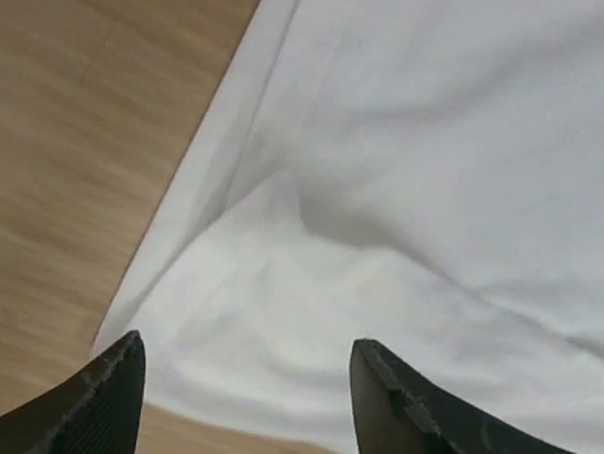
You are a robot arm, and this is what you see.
[request] Is the white cloth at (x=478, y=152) inside 300 mm of the manipulator's finger tips? Write 1 for yes and 0 for no.
[reply] 1
